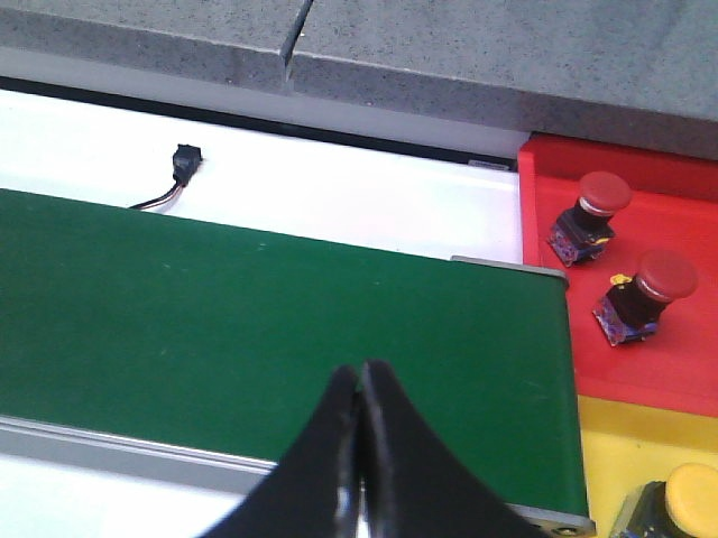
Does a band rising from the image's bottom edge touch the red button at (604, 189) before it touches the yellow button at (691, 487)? no
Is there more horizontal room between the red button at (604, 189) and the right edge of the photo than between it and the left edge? no
